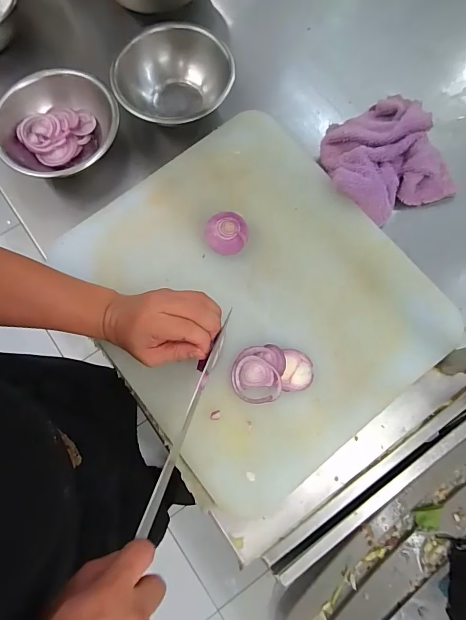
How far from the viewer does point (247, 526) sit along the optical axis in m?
0.390

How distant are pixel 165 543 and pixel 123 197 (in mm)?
1198

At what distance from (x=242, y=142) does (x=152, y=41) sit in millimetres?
193

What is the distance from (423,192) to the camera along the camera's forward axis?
486 millimetres

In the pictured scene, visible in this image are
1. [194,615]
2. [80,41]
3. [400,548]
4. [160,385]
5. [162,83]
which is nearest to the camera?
[160,385]

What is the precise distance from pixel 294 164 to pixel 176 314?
0.260 metres

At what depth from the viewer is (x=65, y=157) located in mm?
507

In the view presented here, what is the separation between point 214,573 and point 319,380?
42.22 inches

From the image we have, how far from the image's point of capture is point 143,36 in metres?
0.510

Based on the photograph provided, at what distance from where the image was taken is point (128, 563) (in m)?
0.256

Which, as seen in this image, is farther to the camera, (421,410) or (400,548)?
(400,548)

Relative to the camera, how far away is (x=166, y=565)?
46.18 inches

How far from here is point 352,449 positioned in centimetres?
41.5

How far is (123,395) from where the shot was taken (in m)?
0.625

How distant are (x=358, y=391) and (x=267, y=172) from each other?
28.7 cm

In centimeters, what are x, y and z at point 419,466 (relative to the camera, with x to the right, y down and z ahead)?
(21.4, 18.1, 41.8)

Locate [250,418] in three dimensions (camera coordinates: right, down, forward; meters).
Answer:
(0.019, 0.118, 0.394)

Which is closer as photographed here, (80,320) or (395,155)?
(80,320)

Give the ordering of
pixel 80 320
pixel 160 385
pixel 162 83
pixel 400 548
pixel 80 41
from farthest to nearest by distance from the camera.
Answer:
pixel 80 41 → pixel 162 83 → pixel 400 548 → pixel 160 385 → pixel 80 320

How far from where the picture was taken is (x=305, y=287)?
436 mm

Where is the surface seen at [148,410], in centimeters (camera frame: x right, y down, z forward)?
(-9.5, 11.4, 41.3)

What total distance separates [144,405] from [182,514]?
1.031m
